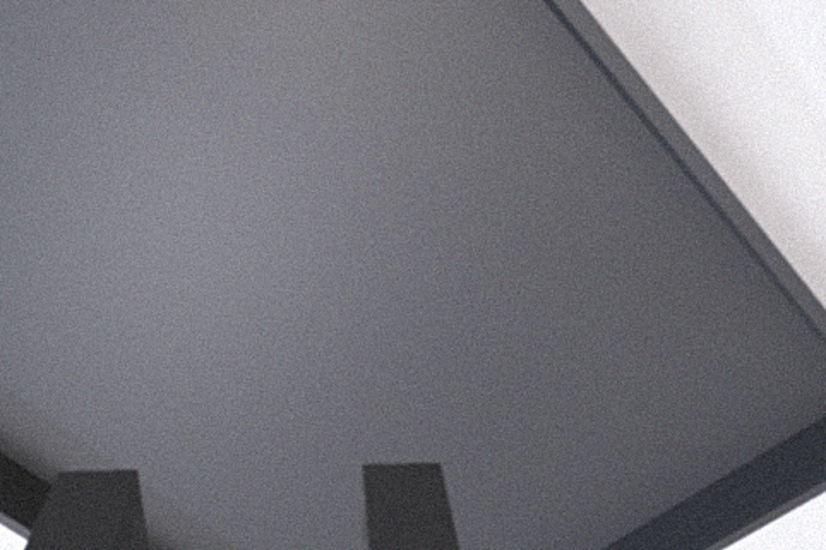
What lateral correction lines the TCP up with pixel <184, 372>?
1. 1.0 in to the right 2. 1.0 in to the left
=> 2.
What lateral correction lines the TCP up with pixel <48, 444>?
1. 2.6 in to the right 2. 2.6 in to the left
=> 2.
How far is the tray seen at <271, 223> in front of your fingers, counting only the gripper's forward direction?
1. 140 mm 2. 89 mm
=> 2.
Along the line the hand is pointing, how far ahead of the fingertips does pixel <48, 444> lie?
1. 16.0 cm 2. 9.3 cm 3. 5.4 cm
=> 2.
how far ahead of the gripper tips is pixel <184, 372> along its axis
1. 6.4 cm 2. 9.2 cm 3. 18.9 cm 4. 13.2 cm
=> 2.
